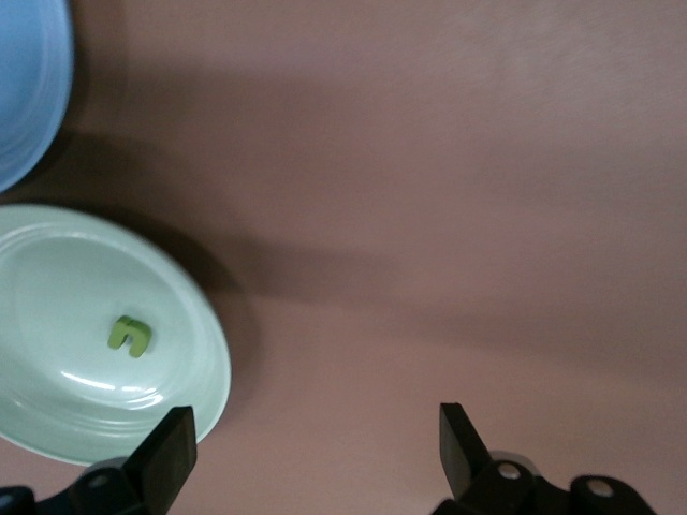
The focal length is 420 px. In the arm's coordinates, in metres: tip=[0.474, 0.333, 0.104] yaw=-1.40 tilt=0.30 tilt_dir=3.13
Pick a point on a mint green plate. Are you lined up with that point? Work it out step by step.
Mint green plate: pixel (82, 401)
Going straight down, the gripper lands at: (336, 287)
Gap right in the image ≈ -0.184 m
Gap up in the image ≈ -0.092 m
Image right, in the arm's axes = (cos(yaw), sin(yaw)) = (cos(-1.40), sin(-1.40)) = (0.170, -0.985)
Image up, in the arm's axes = (-sin(yaw), cos(yaw)) = (0.985, 0.170)
Move = gap right × image right + gap up × image up = -0.184 × (0.170, -0.985) + (-0.092) × (0.985, 0.170) = (-0.122, 0.166) m
Target = tip + move = (0.474, 0.333) + (-0.122, 0.166) = (0.352, 0.499) m
Length of the move = √((-0.122)² + 0.166²) = 0.206 m
Lined up (within 0.02 m)? 0.206 ≥ 0.02, so no
